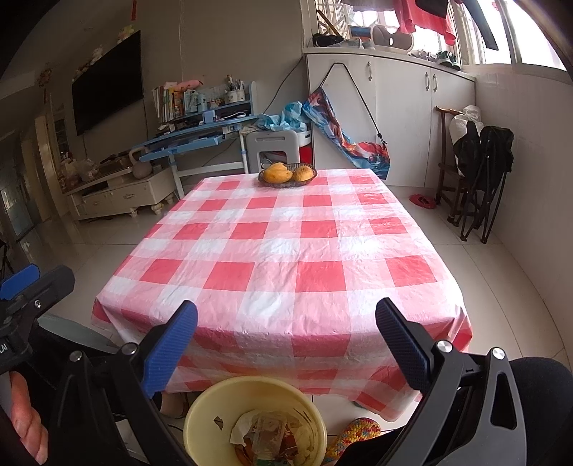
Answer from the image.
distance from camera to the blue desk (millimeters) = 1064
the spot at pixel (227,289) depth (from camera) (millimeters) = 244
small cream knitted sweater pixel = No small cream knitted sweater visible.
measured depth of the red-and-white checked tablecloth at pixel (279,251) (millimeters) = 300
